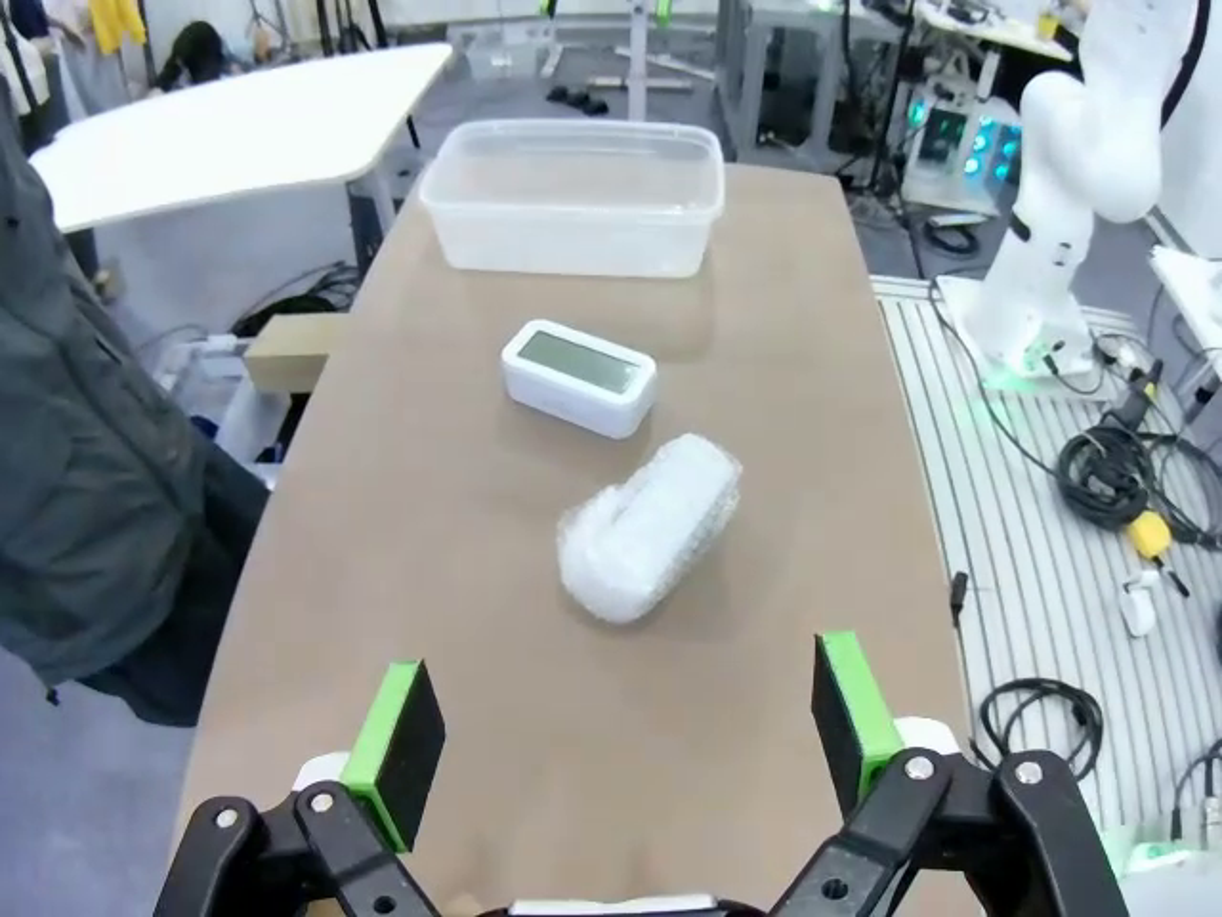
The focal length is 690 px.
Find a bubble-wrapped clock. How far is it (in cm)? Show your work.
Location: (650, 526)
Edge pixels: (573, 598), (723, 448)
Apparent size = √((723 − 573)² + (598 − 448)²) = 212 px
Real size ≈ 16.0 cm
Distance from the camera = focal length × real size ÷ apparent size = 690 × 16.0 ÷ 212 = 52.1 cm
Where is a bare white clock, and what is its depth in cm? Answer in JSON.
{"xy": [579, 375], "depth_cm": 60.8}
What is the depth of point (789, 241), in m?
0.81
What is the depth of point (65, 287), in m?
0.45
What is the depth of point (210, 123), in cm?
111.7
